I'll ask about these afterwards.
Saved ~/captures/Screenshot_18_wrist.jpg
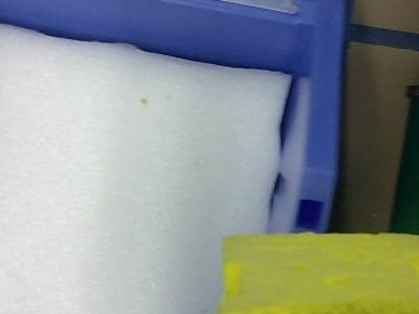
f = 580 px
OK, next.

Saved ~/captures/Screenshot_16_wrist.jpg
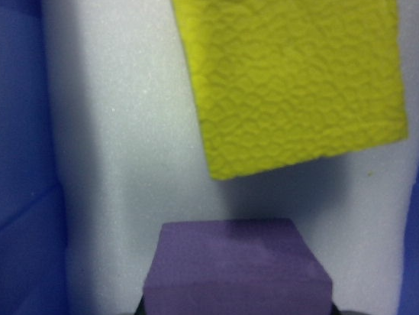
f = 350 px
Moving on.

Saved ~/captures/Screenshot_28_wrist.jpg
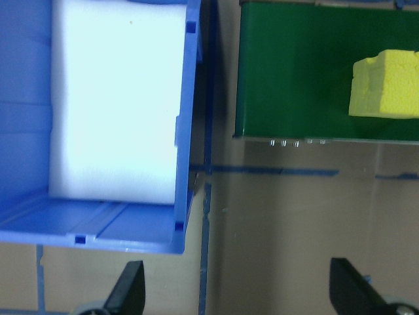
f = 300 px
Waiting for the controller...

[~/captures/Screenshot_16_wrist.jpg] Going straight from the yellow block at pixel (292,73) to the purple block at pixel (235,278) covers 7 cm.
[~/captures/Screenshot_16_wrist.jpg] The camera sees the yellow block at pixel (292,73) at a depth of 10 cm.
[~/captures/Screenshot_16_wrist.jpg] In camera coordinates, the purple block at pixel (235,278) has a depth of 11 cm.
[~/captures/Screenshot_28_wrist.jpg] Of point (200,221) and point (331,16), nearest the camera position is point (331,16).
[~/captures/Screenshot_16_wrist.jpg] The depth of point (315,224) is 17 cm.
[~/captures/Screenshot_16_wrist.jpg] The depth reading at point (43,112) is 15 cm.
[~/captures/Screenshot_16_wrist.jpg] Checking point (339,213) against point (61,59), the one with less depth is point (61,59).
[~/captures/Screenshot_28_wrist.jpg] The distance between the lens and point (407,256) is 48 cm.
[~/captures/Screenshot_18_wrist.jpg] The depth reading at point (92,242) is 32 cm.
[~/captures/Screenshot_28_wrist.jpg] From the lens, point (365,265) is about 48 cm away.
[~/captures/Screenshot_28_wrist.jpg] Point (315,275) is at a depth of 49 cm.
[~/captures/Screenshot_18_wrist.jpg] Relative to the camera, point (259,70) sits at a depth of 31 cm.
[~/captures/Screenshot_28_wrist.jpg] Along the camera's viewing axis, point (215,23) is 42 cm out.
